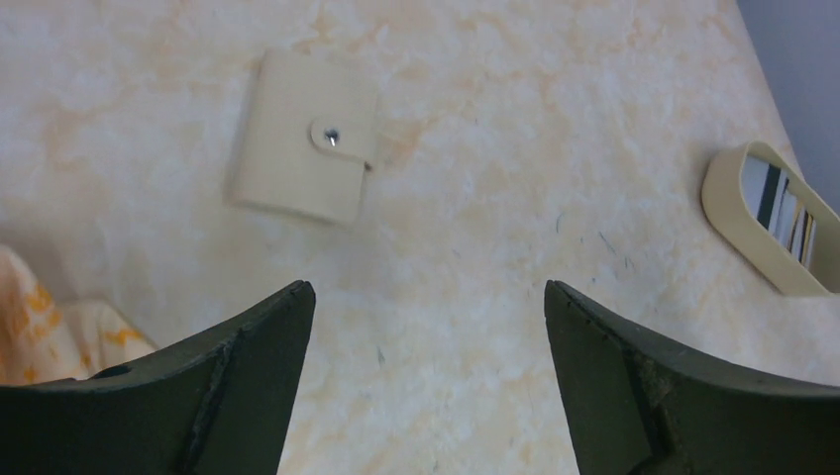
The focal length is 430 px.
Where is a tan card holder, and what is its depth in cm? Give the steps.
Position in the image: (302, 136)
Edge pixels: (246, 122), (375, 155)
Size in the image = sqrt((375 - 246)**2 + (155 - 122)**2) = 133 px
Real size ~ 8.0 cm
Distance = focal length * real size / size in the image = 430 * 8.0 / 133 = 25.9 cm
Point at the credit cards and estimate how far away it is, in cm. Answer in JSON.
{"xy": [782, 203], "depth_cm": 43.0}
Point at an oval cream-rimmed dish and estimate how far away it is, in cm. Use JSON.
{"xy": [727, 193], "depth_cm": 41.6}
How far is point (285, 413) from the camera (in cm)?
12.2
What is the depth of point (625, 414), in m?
0.087
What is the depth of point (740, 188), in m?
0.404
